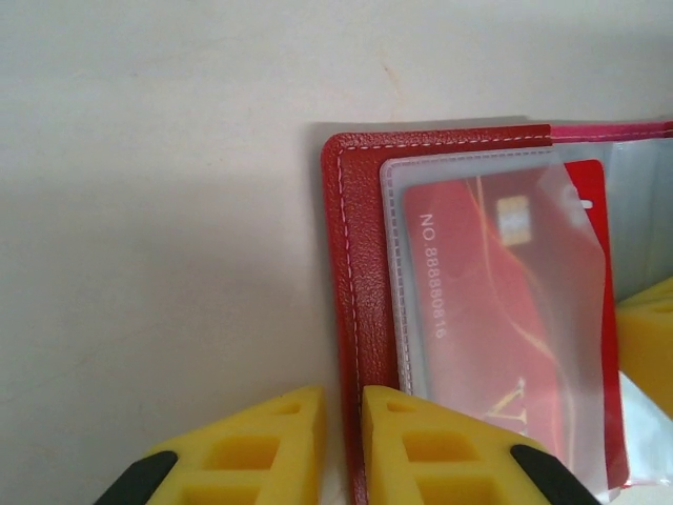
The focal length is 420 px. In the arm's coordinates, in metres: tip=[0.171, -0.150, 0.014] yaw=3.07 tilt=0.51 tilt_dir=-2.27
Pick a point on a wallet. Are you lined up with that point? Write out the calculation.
Wallet: at (353, 158)
Going straight down, the gripper lands at: (343, 405)
Offset right in the picture ≈ 0.001 m
Offset up in the picture ≈ 0.055 m
Picture right, in the arm's axes = (cos(yaw), sin(yaw)) = (cos(3.07), sin(3.07)) = (-0.997, 0.072)
Picture up, in the arm's axes = (-sin(yaw), cos(yaw)) = (-0.072, -0.997)
Move = offset right × picture right + offset up × picture up = 0.001 × (-0.997, 0.072) + 0.055 × (-0.072, -0.997) = (-0.005, -0.055) m
Target = tip + move = (0.171, -0.150) + (-0.005, -0.055) = (0.166, -0.205) m
Distance to move = √((-0.005)² + (-0.055)²) = 0.055 m
Lined up (within 0.02 m)? 0.055 ≥ 0.02, so no
